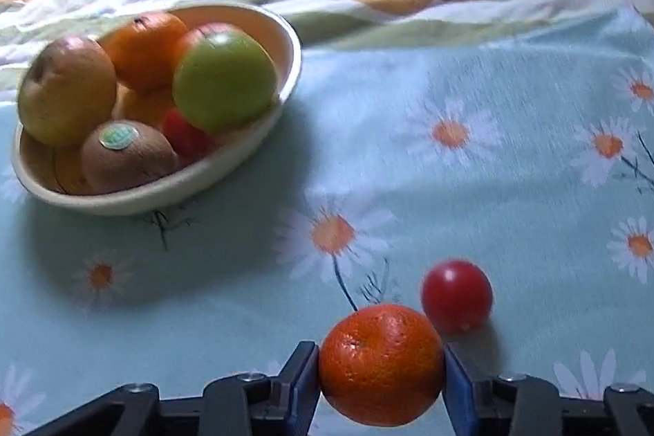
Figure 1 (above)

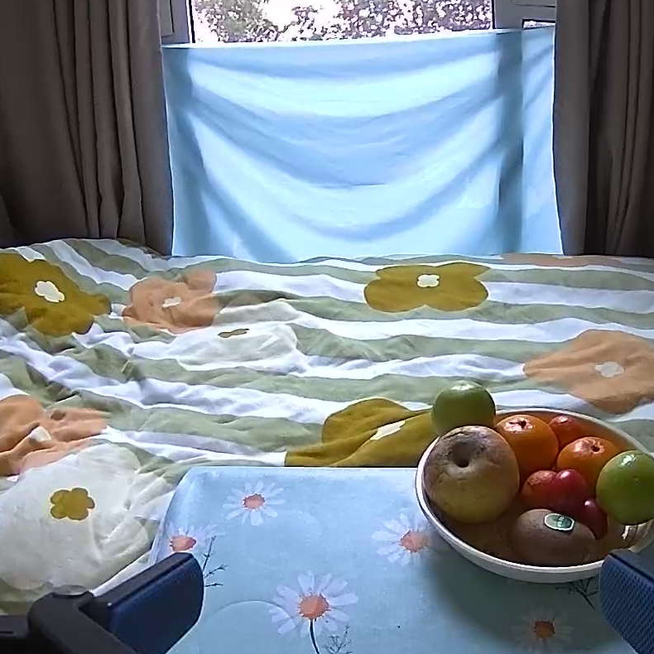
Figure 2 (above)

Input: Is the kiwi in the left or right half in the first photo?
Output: Left.
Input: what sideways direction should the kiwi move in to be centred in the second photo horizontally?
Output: Left.
